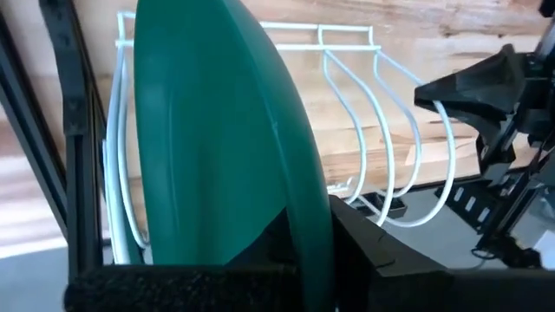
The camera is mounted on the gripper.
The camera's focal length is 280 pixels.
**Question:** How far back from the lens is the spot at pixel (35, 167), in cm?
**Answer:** 29.3 centimeters.

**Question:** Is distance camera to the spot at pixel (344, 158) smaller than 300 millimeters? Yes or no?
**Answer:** No.

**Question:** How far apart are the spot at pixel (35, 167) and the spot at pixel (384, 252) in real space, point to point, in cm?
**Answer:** 36.4 centimeters.

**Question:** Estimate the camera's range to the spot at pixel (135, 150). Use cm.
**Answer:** 33.8 centimeters.

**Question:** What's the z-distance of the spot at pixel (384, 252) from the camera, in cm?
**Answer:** 6.2 centimeters.

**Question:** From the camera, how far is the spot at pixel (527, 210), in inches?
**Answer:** 28.1 inches.

